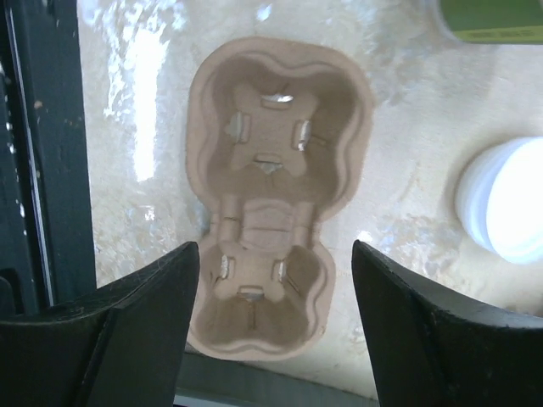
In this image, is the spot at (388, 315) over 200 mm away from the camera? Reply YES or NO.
NO
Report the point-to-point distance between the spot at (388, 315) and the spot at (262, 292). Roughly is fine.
around 186 mm
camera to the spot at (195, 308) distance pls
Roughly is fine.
around 228 mm
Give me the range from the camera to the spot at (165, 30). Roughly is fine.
around 201 mm
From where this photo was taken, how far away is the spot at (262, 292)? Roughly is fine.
around 276 mm
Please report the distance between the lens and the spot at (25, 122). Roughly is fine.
around 209 mm
